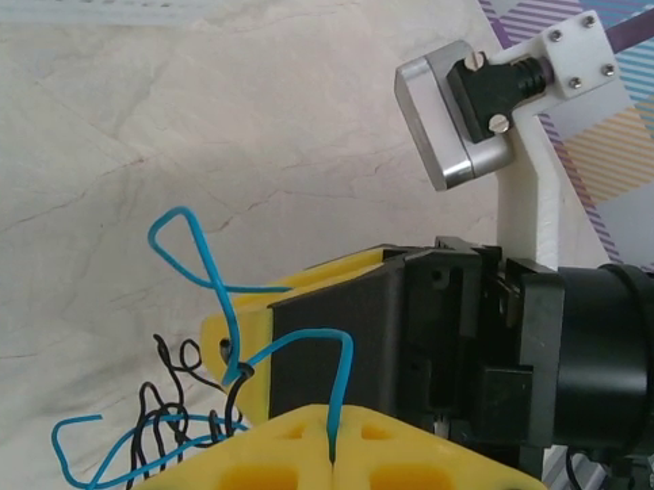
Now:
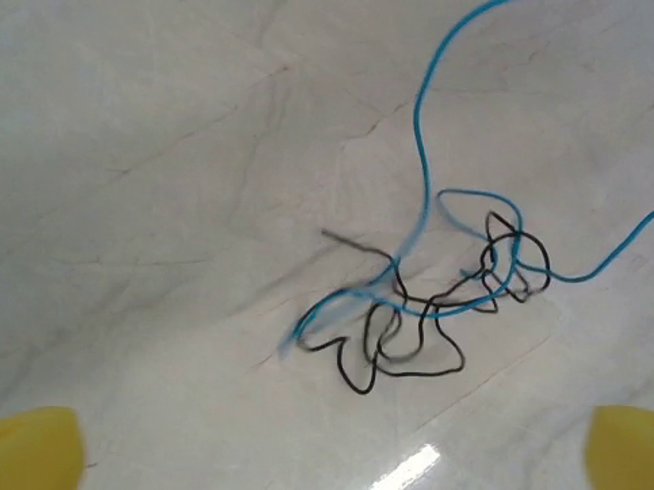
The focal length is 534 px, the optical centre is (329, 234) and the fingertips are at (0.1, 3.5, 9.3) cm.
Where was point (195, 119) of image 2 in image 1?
[36, 204]
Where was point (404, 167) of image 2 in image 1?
[256, 263]
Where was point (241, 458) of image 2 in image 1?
out of view
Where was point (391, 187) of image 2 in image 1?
[242, 283]
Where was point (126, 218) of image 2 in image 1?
out of view
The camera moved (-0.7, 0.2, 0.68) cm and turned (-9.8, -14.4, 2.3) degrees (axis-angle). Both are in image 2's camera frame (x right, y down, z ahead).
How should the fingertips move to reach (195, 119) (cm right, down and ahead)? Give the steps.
In image 1: (36, 204)
Lens distortion: small
Without the rotation = (36, 204) rotated by (9.8, 14.4, -2.3) degrees = (186, 126)
Parallax in x = 186 - 195 = -9 px, too small to triangulate
Depth by eye ≈ 24.0 cm
Right of the camera = (x - centre x) · depth / focal length = (195 - 329) · 24.0 / 534 = -6.0 cm
Down from the camera = (y - centre y) · depth / focal length = (119 - 234) · 24.0 / 534 = -5.2 cm
Offset = (right, down, depth) - fingertips = (-6.0, -5.2, 24.0) - (0.1, 3.5, 9.3) = (-6.1, -8.7, 14.7) cm
Between the fingers? no
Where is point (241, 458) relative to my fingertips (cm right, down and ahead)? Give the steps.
In image 1: out of view, so can't triangulate
Depth by eye ≈ 21.4 cm
Right of the camera = (x - centre x) · depth / focal length = (241 - 329) · 21.4 / 534 = -3.5 cm
Down from the camera = (y - centre y) · depth / focal length = (458 - 234) · 21.4 / 534 = 9.0 cm
Offset = (right, down, depth) - fingertips = (-3.5, 9.0, 21.4) - (0.1, 3.5, 9.3) = (-3.6, 5.5, 12.1) cm
Between the fingers? no
